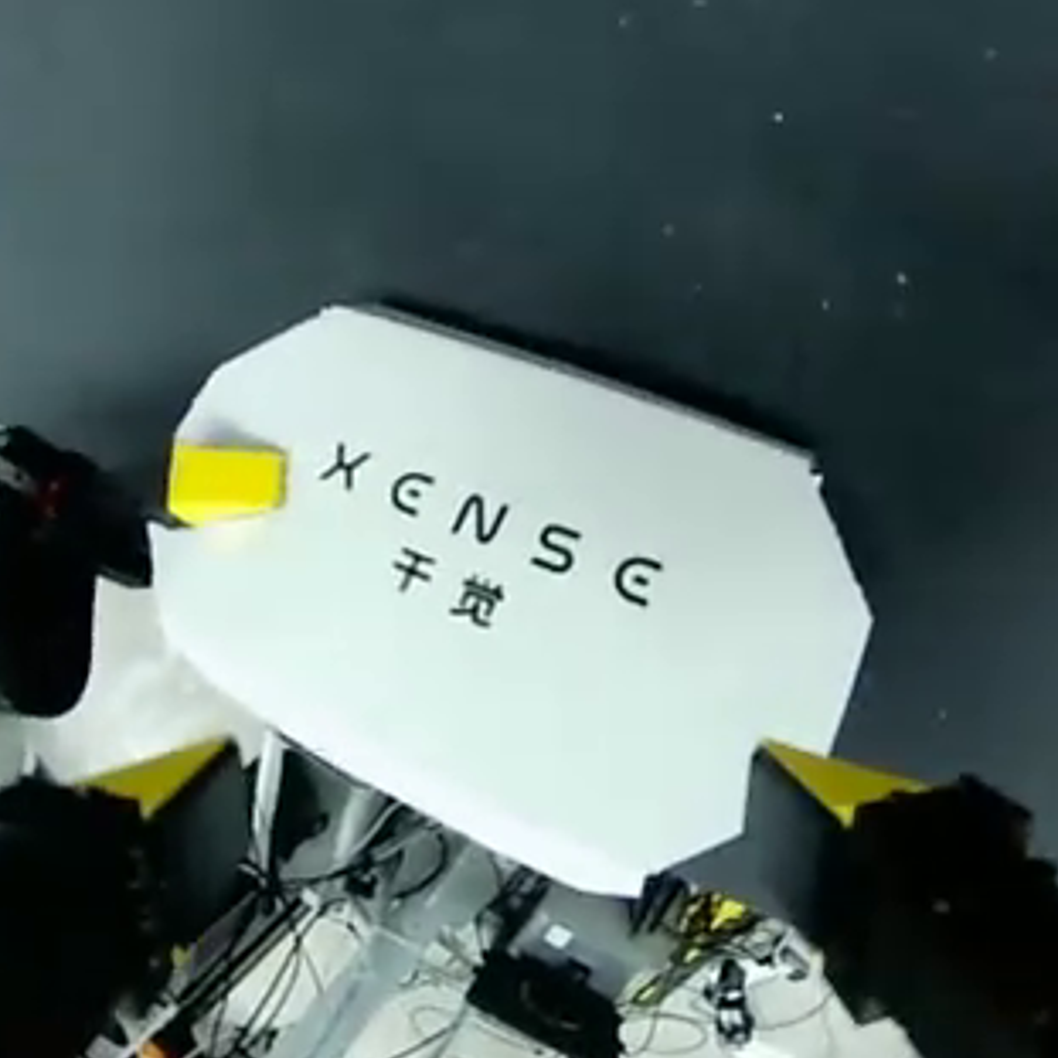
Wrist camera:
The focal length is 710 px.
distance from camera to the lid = 0.226 m.
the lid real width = 0.161 m.
